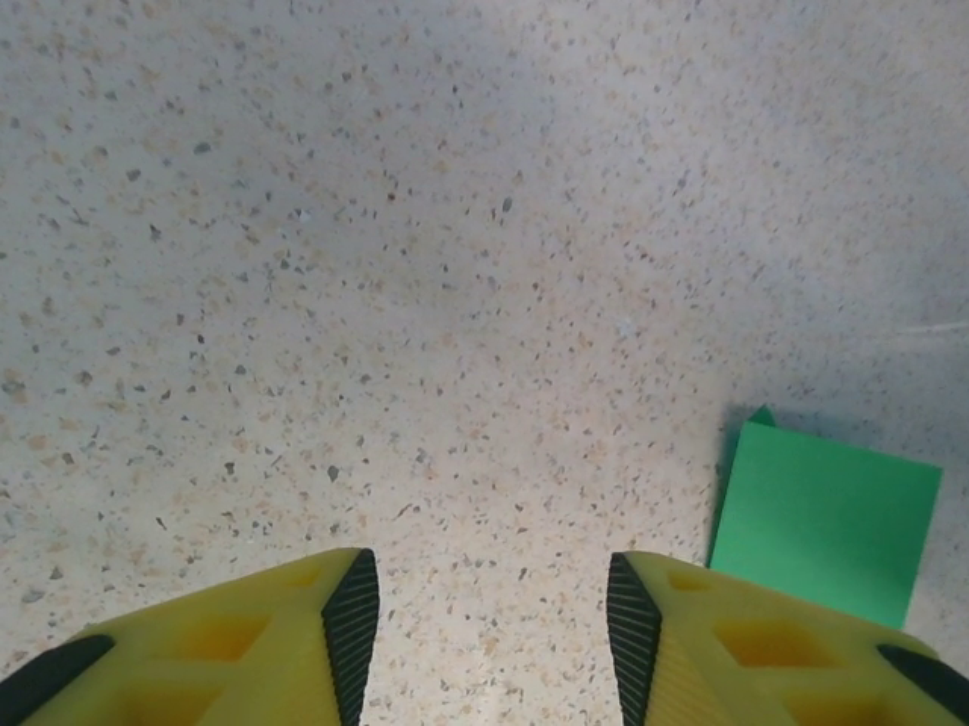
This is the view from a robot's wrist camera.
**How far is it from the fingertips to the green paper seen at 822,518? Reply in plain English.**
Straight-line range from the fingertips to the green paper seen at 822,518: 0.189 m.

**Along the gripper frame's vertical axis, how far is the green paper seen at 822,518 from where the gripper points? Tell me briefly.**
Go 0.084 m down.

